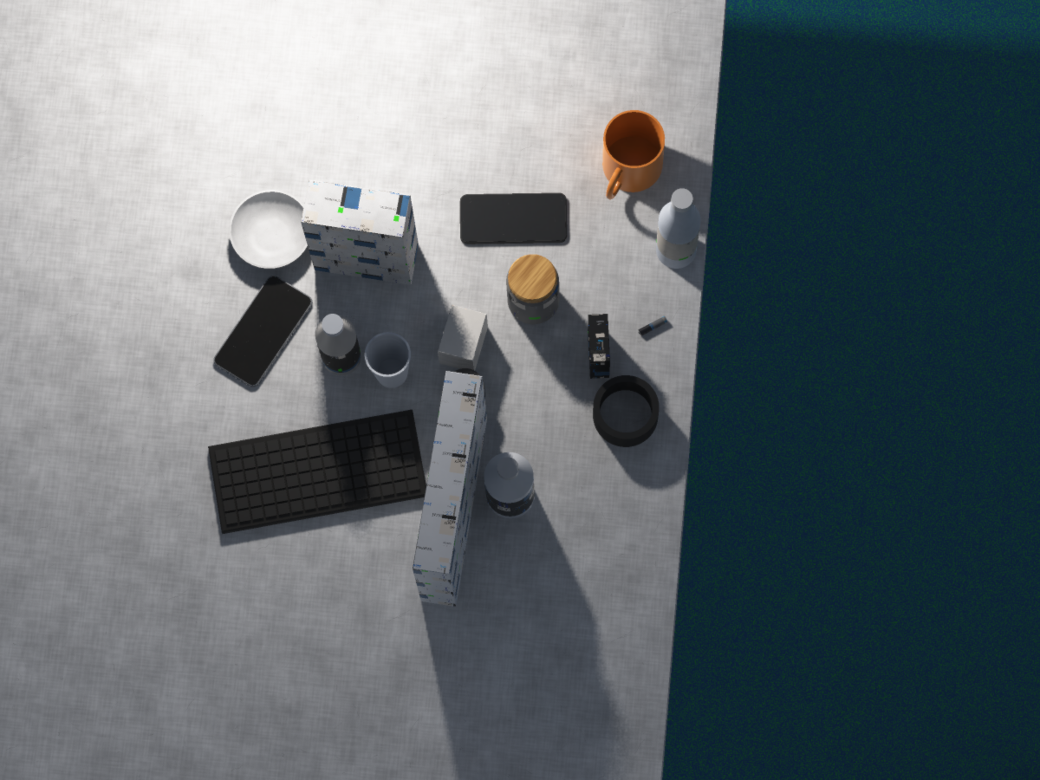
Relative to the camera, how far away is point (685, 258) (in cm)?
420.7

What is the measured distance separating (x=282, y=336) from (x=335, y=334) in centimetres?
18.7

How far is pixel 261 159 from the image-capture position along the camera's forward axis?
4.30 metres

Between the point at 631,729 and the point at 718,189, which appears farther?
the point at 718,189

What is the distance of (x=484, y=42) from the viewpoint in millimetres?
4344

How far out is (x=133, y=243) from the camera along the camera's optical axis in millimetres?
4271

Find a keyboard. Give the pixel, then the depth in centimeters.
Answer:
(317,471), 415.8 centimeters

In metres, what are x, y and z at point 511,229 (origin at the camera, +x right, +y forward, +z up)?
(-0.012, 4.258, 0.237)

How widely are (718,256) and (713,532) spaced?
48.3cm

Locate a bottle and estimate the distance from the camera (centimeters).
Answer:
(678,230), 409.7 centimeters

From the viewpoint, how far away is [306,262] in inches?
167.67

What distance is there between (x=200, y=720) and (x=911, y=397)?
1431mm

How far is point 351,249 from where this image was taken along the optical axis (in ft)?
13.52

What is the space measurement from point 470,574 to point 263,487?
1.063 ft

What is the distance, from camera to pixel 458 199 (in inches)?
168.50

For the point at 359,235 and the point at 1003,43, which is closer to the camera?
the point at 359,235

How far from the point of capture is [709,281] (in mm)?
4919

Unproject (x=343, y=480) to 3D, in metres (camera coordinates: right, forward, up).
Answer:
(-0.254, 4.154, -0.131)

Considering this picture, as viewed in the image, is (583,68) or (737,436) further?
(737,436)
